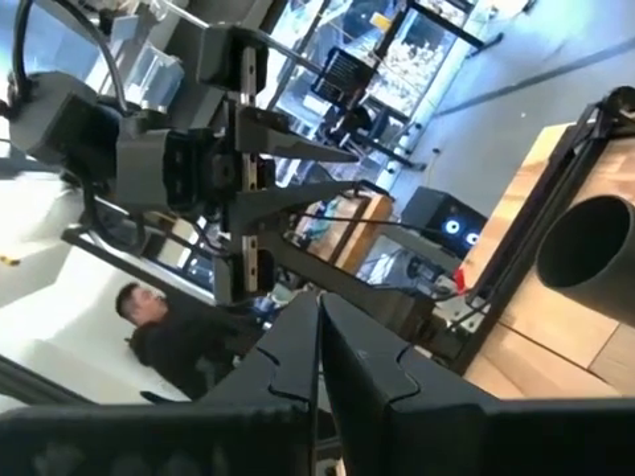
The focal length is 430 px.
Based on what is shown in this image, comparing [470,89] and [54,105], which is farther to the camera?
[470,89]

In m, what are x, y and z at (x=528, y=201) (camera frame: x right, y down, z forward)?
(0.333, -0.058, 0.708)

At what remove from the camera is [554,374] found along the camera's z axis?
51.4 cm

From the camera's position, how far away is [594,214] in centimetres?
34.3

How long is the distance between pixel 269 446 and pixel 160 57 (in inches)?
173.82

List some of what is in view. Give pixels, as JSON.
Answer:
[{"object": "person", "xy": [163, 336]}]

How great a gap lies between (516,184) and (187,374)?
1.661 meters

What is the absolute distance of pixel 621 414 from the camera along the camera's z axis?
38 millimetres

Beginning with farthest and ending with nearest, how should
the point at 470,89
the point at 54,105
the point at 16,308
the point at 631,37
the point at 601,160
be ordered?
the point at 470,89
the point at 16,308
the point at 631,37
the point at 601,160
the point at 54,105

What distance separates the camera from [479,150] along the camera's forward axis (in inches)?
135.09

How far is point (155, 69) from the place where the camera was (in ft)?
12.766

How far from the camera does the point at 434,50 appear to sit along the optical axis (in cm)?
472.5

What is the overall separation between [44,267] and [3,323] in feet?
2.229

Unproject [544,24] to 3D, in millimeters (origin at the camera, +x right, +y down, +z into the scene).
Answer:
(1778, -1680, 3498)

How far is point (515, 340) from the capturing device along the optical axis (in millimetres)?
601

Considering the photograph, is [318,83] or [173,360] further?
[318,83]

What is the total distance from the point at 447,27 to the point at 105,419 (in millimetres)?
5354

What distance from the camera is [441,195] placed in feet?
7.157
